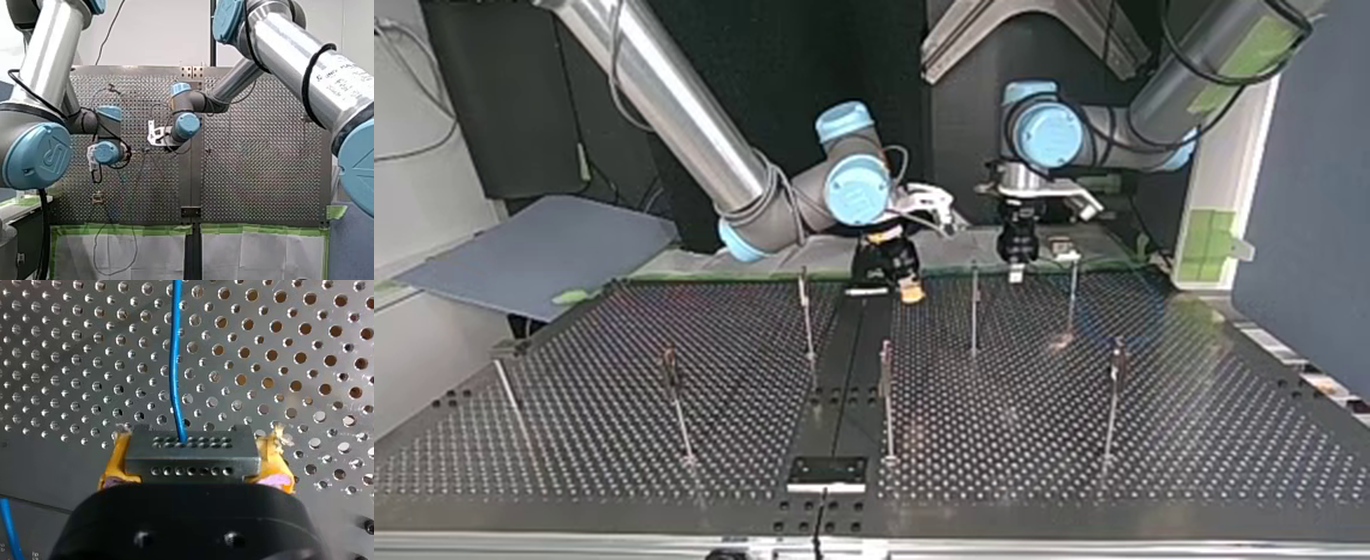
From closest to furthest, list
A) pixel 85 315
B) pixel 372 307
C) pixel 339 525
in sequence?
1. pixel 372 307
2. pixel 339 525
3. pixel 85 315

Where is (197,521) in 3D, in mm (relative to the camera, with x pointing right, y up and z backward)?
(2, -22, -77)

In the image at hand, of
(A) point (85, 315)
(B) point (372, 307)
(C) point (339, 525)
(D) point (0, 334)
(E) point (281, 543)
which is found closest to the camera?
(E) point (281, 543)

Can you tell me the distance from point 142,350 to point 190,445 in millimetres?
184

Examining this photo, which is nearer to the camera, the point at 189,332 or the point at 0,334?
the point at 189,332

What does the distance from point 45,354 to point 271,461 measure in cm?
25.4

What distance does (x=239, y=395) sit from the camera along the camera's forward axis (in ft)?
0.893

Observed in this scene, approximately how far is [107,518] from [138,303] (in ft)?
0.769

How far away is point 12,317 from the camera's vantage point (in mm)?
316

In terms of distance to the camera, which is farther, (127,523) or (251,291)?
(251,291)

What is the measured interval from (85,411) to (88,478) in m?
0.061

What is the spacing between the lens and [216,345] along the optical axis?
0.889 feet

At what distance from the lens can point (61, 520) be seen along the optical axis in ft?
1.108

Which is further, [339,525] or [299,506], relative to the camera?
[339,525]

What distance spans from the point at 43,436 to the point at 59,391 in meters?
0.046

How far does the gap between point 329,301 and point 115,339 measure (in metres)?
0.162

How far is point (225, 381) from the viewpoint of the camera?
10.75 inches

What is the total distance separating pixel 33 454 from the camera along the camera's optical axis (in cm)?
33.5

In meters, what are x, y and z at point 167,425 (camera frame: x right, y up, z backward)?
(-0.016, -0.004, -0.293)

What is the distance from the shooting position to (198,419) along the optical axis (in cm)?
28.4

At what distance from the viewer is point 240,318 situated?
0.861 feet

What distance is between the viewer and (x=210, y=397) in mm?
279

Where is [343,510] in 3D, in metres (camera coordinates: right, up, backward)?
(0.116, -0.067, -0.264)
